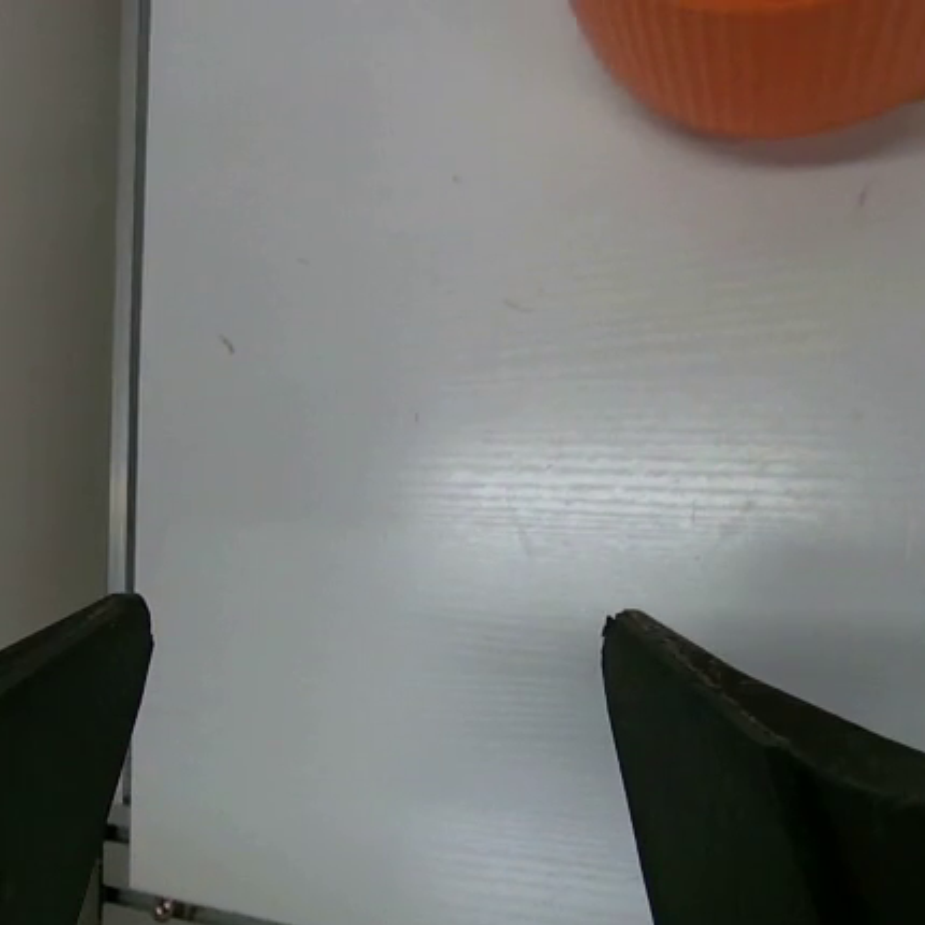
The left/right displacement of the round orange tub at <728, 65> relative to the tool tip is 90 millimeters right.
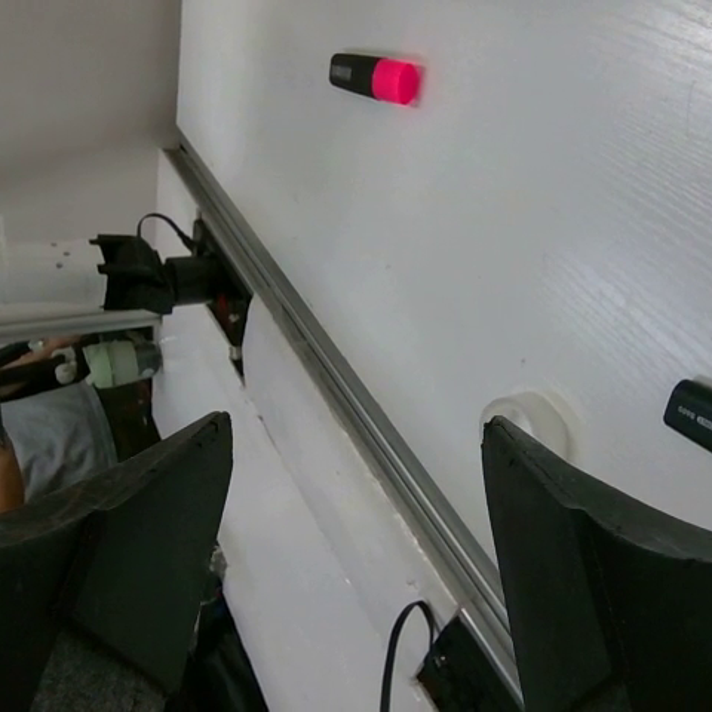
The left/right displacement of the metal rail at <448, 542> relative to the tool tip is 57 millimeters right.
